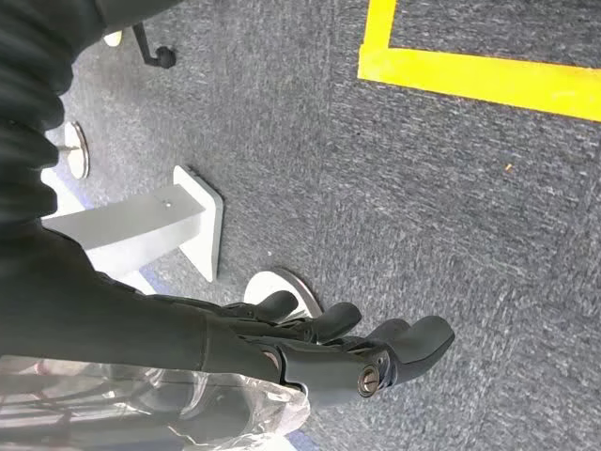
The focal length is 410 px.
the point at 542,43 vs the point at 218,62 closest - the point at 542,43
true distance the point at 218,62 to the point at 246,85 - 0.19 meters
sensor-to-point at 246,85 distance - 1.25 meters
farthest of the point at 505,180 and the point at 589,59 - the point at 505,180
